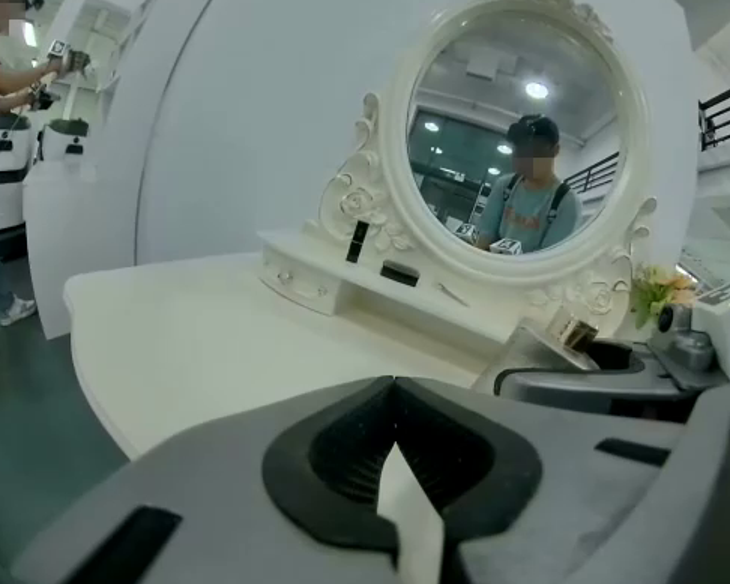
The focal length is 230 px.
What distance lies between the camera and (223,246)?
656 millimetres

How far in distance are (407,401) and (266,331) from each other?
263mm

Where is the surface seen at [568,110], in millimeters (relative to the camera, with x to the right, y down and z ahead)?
(387, -348, 251)

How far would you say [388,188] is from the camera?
1.276 feet

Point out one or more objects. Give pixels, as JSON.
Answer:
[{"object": "oval mirror", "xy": [515, 131]}]

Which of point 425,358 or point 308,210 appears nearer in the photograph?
point 425,358

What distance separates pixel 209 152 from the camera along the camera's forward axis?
596 mm

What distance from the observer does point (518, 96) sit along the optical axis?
0.28 meters

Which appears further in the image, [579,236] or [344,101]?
[344,101]

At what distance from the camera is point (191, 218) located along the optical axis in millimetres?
684

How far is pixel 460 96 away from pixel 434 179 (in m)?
0.18

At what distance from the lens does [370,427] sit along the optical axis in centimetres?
8.8

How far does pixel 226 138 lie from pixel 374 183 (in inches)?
21.67

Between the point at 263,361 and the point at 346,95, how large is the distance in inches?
20.90

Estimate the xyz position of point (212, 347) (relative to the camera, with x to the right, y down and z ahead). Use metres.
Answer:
(-0.177, 0.067, 0.244)

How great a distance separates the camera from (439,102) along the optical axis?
34.1cm

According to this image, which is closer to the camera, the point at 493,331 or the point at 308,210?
the point at 493,331

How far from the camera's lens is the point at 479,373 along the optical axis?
346mm
